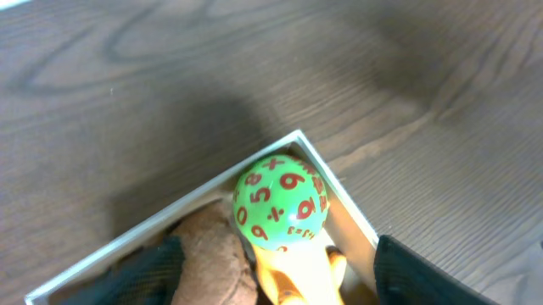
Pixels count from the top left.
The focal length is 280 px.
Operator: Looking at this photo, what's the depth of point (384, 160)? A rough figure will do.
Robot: Approx. 12 inches.
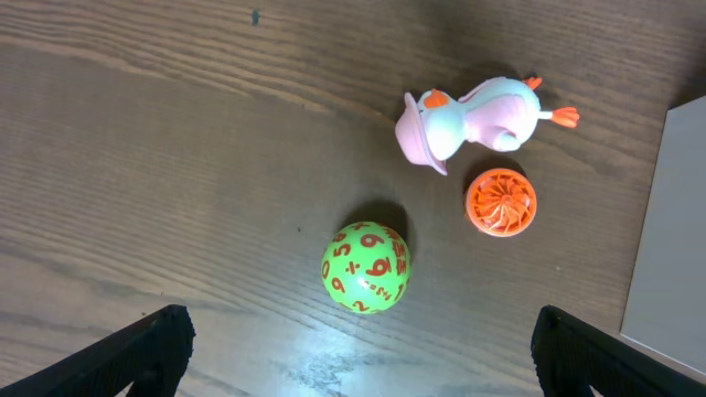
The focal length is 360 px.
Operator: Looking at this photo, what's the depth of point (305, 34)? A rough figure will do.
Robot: Approx. 13 inches.
